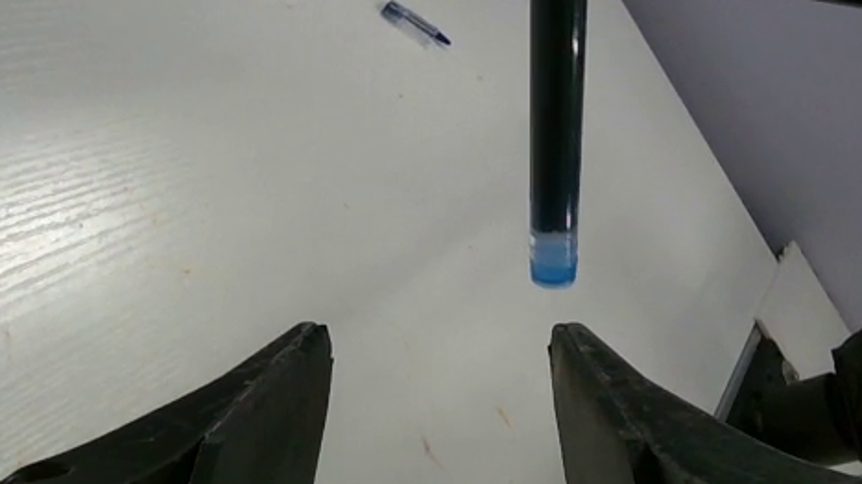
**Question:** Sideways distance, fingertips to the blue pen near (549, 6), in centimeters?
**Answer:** 2.0 centimeters right, roughly.

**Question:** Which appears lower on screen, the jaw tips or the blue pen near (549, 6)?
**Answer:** The jaw tips are lower in the camera image.

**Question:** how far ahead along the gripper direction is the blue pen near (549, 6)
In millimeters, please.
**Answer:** About 25 millimeters along the axis.

